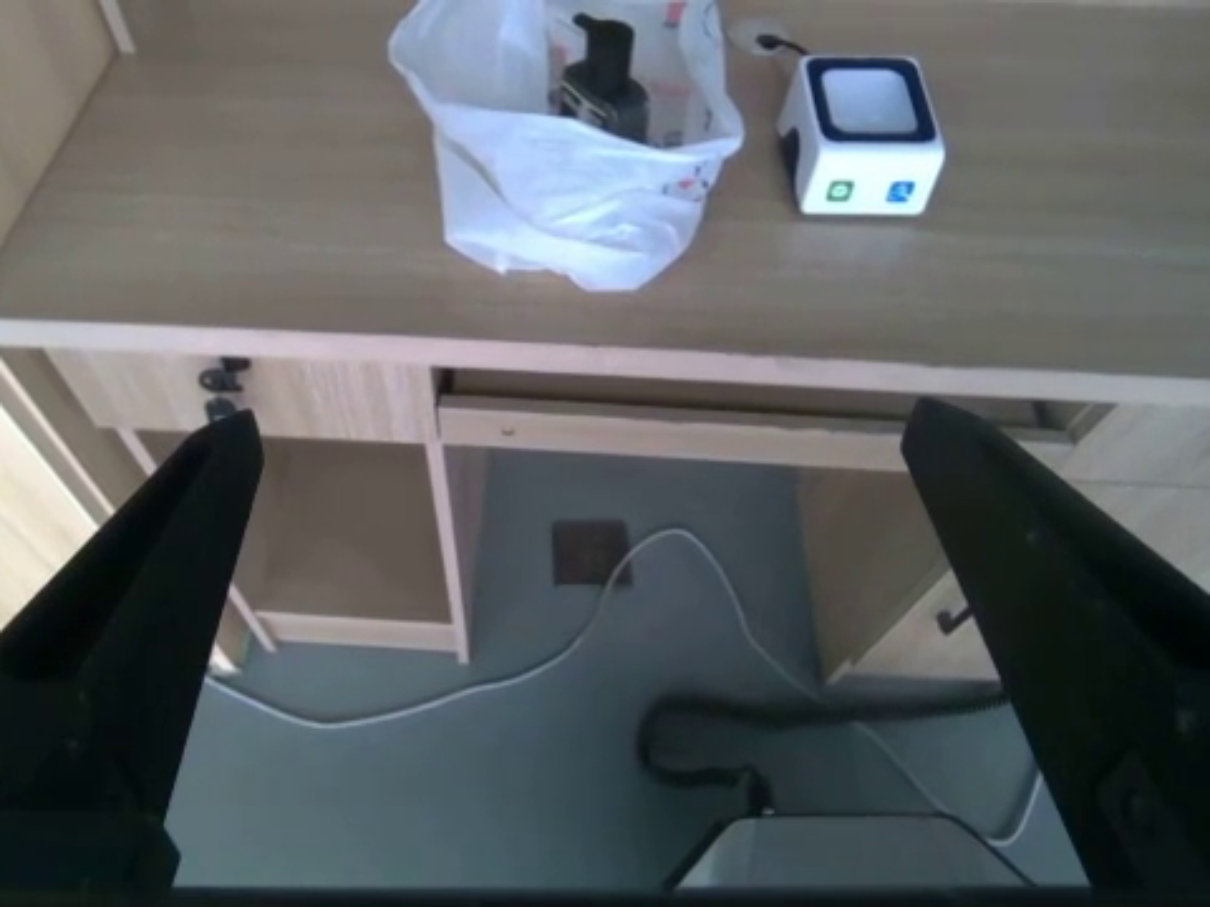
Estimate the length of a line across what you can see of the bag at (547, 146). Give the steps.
Real span: about 20.4 cm
Endpoints: (437, 146), (739, 146)
Span in pixels = 739 - 437 = 302 px
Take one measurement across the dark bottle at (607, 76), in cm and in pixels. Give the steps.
Real span: about 5.1 cm
Endpoints: (564, 68), (638, 83)
Span in pixels = sqrt((638 - 564)^2 + (83 - 68)^2) = 76 px
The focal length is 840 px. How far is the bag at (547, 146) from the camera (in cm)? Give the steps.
Depth = focal length * real span / span in pixels = 840 * 20.4 / 302 = 56.7 cm
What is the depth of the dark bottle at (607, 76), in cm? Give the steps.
Depth = focal length * real span / span in pixels = 840 * 5.1 / 76 = 56.4 cm
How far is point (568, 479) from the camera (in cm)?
130.5
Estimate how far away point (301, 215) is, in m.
0.614
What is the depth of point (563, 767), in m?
1.073
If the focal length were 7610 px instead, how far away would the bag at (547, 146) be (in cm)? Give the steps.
Depth = focal length * real span / span in pixels = 7610 * 20.4 / 302 = 514.1 cm
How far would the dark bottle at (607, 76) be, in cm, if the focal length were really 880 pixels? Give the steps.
Depth = focal length * real span / span in pixels = 880 * 5.1 / 76 = 59.1 cm
